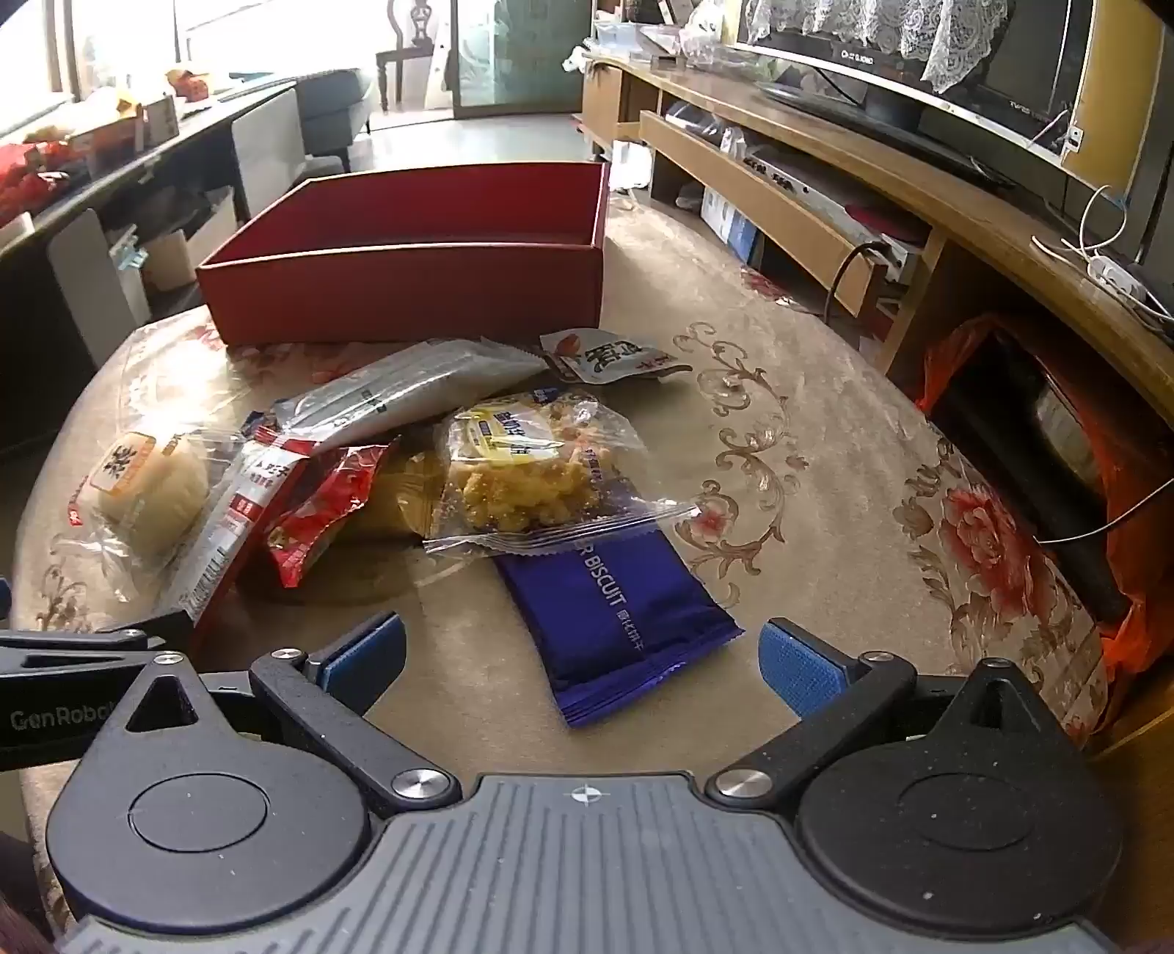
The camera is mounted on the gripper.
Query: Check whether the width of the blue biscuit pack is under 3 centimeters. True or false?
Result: false
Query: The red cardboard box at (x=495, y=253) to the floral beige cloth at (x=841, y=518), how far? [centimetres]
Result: 22.7
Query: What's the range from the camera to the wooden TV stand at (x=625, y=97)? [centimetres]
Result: 106.4
